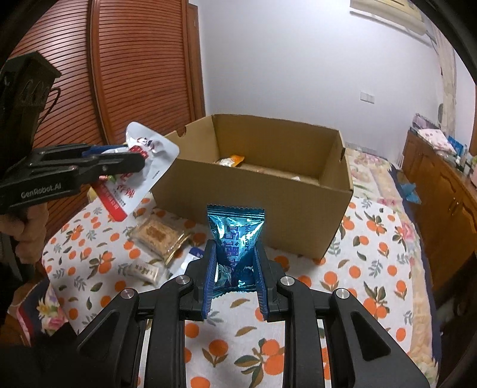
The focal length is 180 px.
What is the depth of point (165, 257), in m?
0.233
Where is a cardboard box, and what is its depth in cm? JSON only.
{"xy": [303, 210], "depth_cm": 19.3}
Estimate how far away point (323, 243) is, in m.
0.209
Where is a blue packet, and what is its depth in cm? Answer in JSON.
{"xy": [235, 228], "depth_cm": 11.5}
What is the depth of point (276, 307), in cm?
6.6
